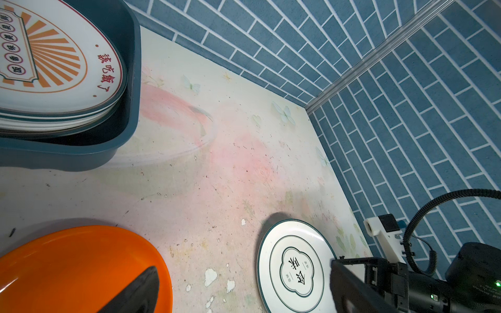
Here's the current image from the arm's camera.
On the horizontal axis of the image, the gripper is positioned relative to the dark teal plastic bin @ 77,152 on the right.
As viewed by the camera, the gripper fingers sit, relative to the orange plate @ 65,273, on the right.
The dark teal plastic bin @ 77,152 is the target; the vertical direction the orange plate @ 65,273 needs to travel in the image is up.
